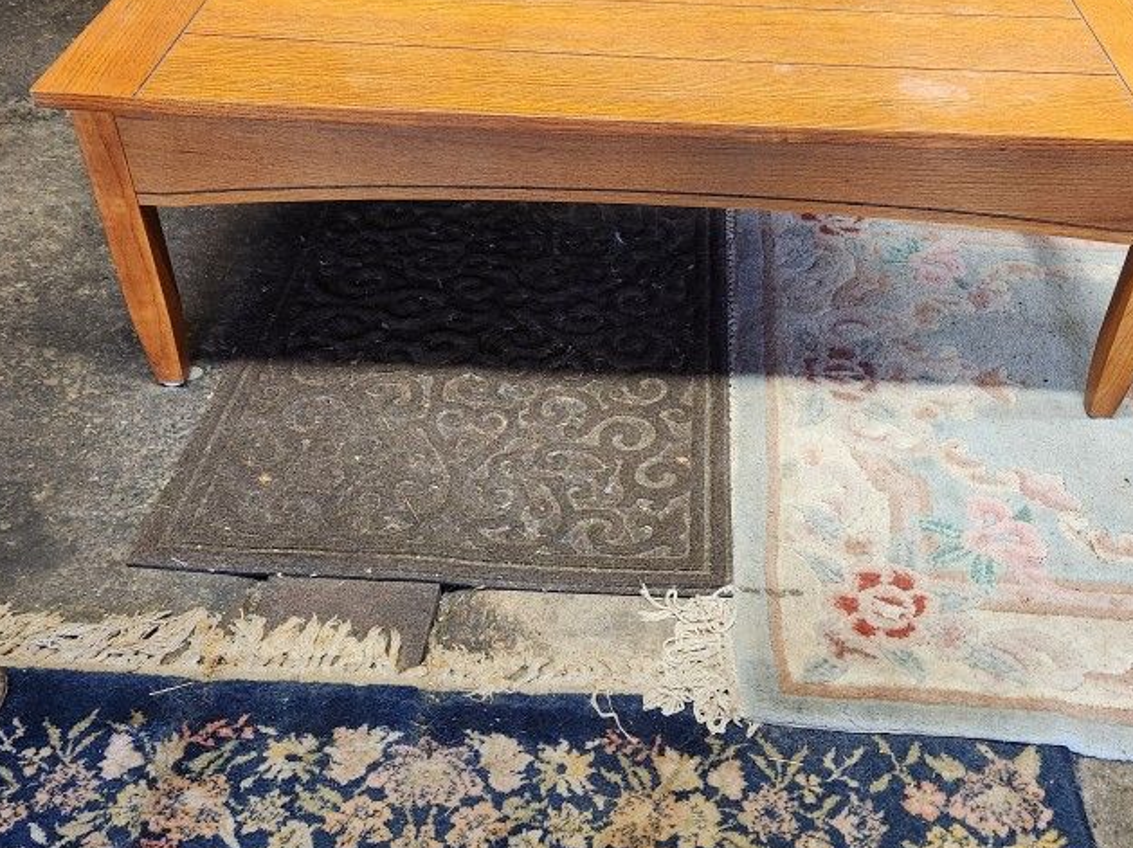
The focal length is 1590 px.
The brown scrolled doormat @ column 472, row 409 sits 1.75 metres from the camera.
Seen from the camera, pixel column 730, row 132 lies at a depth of 1.53 metres.
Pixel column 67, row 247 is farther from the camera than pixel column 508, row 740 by 0.54 metres.
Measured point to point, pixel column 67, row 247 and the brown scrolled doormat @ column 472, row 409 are 0.61 metres apart.
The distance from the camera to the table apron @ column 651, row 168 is 1.57 metres.
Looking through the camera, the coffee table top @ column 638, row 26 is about 1.67 metres away.
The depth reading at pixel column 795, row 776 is 1.42 metres.
